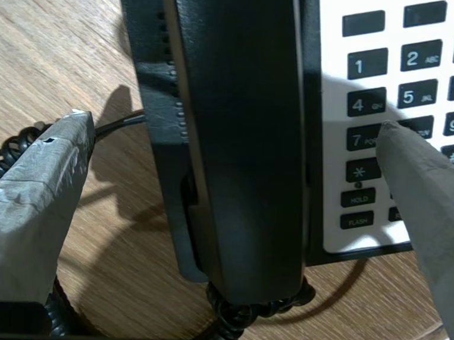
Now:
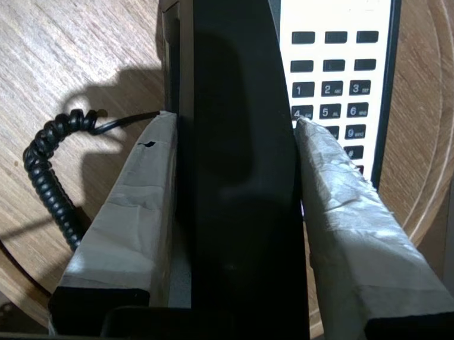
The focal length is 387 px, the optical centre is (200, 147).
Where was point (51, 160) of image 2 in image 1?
hidden
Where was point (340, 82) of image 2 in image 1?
[437, 43]
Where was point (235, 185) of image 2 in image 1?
on the gripper
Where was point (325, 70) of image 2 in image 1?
[407, 24]
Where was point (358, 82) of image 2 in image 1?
out of view
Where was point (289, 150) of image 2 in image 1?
on the gripper
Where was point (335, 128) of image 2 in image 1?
[427, 119]
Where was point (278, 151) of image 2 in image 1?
on the gripper
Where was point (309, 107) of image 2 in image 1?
[379, 92]
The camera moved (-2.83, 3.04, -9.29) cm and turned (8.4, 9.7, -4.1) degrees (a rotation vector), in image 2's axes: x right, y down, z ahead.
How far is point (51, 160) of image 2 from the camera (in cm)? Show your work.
Same point in image 1: hidden, so can't triangulate
Estimated depth ~ 27.5 cm
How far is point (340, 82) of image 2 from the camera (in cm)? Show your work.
Same point in image 1: (437, 43)
Lens distortion: small
Without the rotation = (437, 43) rotated by (-8.4, -9.7, 4.1) degrees = (354, 121)
Disparity in y = 121 - 82 = 39 px
Pixels from centre = 121 - 147 = -26 px
Depth = (focal length * move down - pixels from centre * move ahead) / disparity = (387 * 3.04 - (-26) * (-9.29)) / 39 = (1176.48 - 241.54) / 39 = 934.94 / 39 = 24.0 cm
